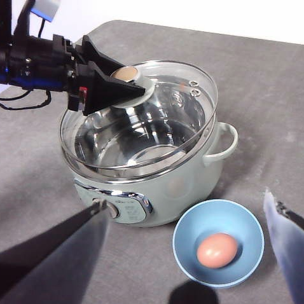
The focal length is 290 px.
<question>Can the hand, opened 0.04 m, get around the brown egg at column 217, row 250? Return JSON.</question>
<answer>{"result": false}</answer>
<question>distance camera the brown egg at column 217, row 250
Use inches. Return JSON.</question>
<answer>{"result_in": 15.1}</answer>
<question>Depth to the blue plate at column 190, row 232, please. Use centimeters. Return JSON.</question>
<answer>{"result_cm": 41.8}</answer>
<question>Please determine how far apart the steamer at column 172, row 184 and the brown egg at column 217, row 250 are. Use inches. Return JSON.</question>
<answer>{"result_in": 4.2}</answer>
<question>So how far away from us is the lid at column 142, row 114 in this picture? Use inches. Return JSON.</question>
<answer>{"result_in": 20.4}</answer>
